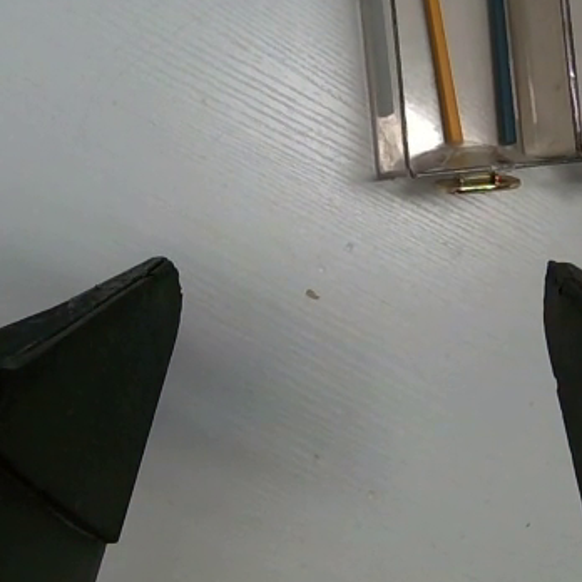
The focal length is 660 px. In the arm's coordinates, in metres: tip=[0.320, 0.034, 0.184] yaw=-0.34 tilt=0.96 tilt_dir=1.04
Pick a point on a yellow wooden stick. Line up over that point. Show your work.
Yellow wooden stick: pixel (433, 10)
Going straight down, the gripper lands at: (279, 254)
Offset right in the picture ≈ 0.075 m
Offset up in the picture ≈ 0.124 m
Picture right, in the arm's axes = (cos(yaw), sin(yaw)) = (cos(-0.34), sin(-0.34)) = (0.943, -0.333)
Picture up, in the arm's axes = (-sin(yaw), cos(yaw)) = (0.333, 0.943)
Move = offset right × picture right + offset up × picture up = 0.075 × (0.943, -0.333) + 0.124 × (0.333, 0.943) = (0.112, 0.092) m
Goal = tip + move = (0.320, 0.034) + (0.112, 0.092) = (0.432, 0.126) m
Distance to move = √(0.112² + 0.092²) = 0.145 m
Lined up before moving (within 0.02 m)? 0.145 ≥ 0.02, so no
